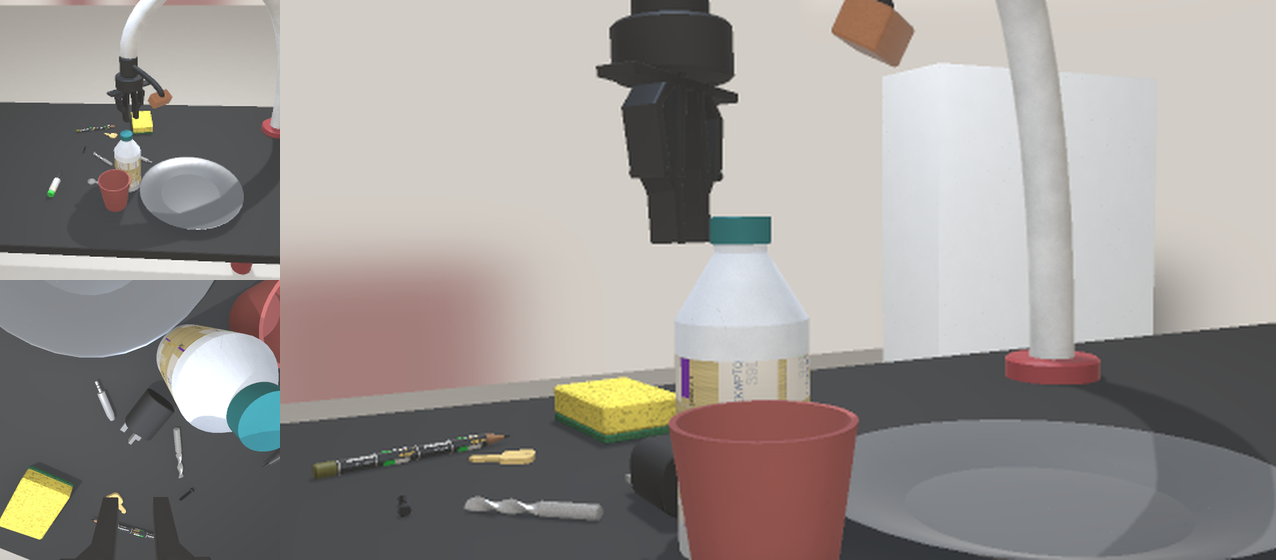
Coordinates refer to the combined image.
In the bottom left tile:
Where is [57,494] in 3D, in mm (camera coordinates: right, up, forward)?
(-108, -98, 286)

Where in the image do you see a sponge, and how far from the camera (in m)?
(35, 502), 0.291 m

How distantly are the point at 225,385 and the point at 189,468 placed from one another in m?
0.221

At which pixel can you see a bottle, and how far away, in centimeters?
[222, 382], 11.3 centimeters

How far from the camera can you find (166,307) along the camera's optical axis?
0.205 m

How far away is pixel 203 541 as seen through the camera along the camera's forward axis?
0.385 m

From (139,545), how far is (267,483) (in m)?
0.236

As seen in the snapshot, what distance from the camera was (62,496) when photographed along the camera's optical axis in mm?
288

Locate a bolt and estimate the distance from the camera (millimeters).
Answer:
(187,494), 327 millimeters

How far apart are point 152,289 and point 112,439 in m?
0.174

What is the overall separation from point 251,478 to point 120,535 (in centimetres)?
22.9

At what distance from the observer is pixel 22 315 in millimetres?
204

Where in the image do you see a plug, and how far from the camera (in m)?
(147, 416), 0.232 m

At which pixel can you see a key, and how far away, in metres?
(120, 501), 0.329 metres

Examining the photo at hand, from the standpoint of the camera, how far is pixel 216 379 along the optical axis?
0.116 meters

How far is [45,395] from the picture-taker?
10.04 inches

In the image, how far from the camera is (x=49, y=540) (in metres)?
0.366

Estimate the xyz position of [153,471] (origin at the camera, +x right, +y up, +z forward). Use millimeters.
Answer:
(20, -74, 311)

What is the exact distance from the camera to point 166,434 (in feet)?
0.936
